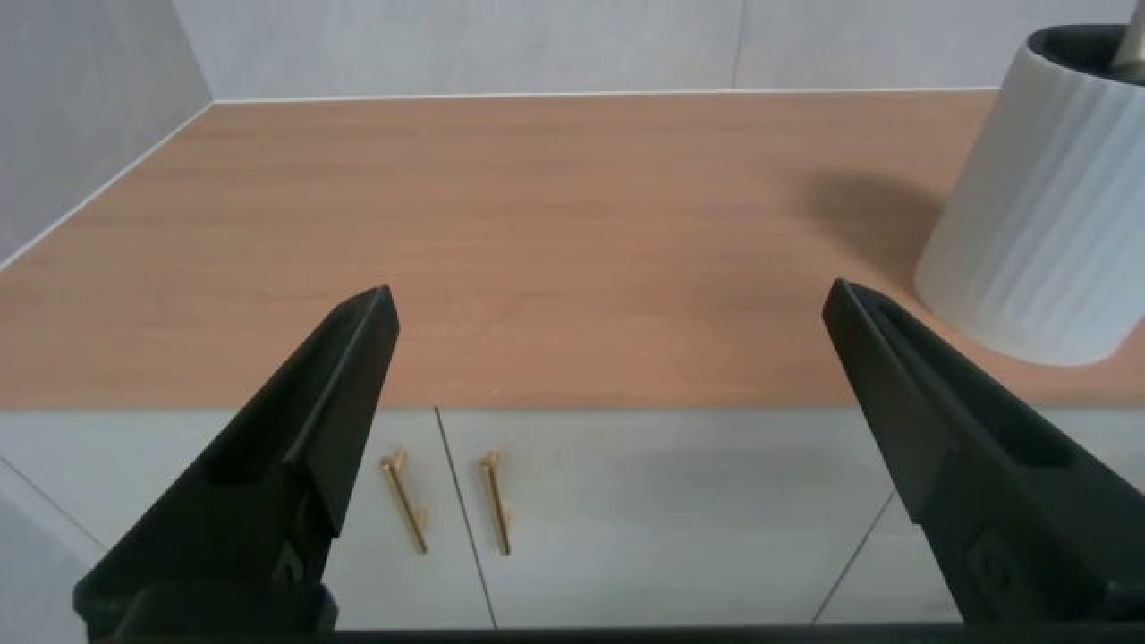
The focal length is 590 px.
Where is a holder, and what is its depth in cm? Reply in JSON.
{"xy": [1056, 197], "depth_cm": 37.3}
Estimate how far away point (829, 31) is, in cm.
81.1
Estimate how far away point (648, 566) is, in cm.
64.6
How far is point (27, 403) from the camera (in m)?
0.434
